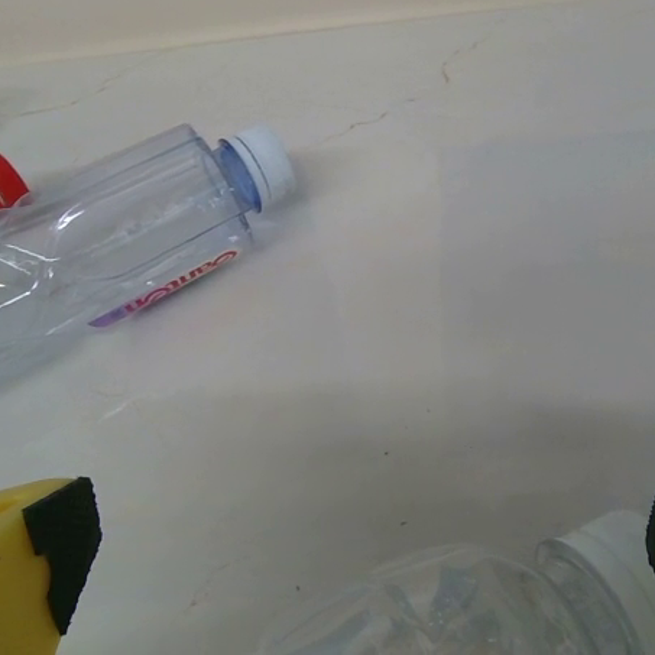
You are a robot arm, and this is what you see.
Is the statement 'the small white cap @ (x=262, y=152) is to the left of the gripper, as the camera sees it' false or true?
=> true
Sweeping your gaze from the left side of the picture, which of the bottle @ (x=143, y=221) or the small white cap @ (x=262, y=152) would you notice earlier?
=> the bottle
